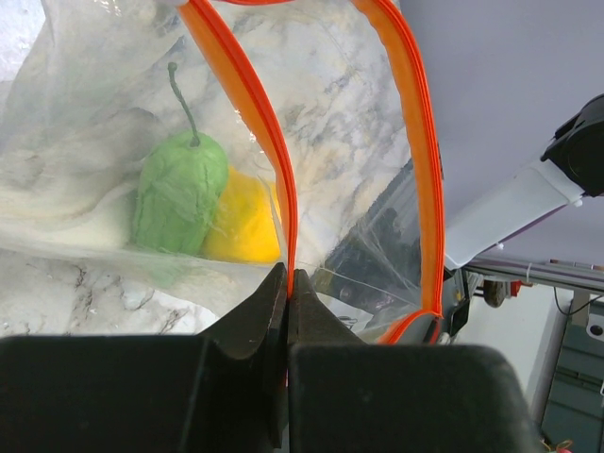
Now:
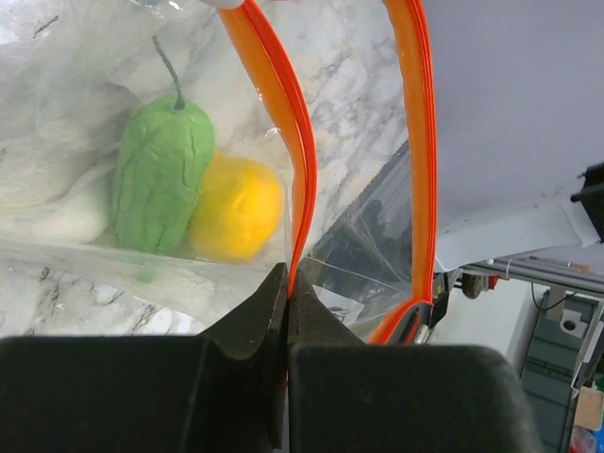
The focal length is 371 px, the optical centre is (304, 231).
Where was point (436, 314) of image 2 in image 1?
[457, 323]
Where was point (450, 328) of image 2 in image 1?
[474, 338]
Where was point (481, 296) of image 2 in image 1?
[505, 304]
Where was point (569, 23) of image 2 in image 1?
[576, 26]
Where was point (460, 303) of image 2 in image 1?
[482, 312]
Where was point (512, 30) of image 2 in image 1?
[520, 37]
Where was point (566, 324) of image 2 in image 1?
[593, 329]
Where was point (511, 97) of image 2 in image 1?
[521, 102]
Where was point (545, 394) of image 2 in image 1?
[578, 406]
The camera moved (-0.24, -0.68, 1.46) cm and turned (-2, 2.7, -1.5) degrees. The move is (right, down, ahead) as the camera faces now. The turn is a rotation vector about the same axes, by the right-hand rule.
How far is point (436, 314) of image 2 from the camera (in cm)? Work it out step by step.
Same point in image 1: (457, 323)
Lens distortion: small
With the camera's turn undone = (457, 323) rotated by (2, -2.7, 1.5) degrees = (434, 311)
Disparity in y = 311 - 314 = -3 px, too small to triangulate
Depth by eye: about 103.4 cm
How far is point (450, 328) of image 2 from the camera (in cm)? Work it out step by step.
Same point in image 1: (474, 338)
Lens distortion: small
With the camera's turn undone = (474, 338) rotated by (2, -2.7, 1.5) degrees = (449, 326)
Disparity in y = 326 - 328 = -2 px, too small to triangulate
Depth by eye: about 256.6 cm
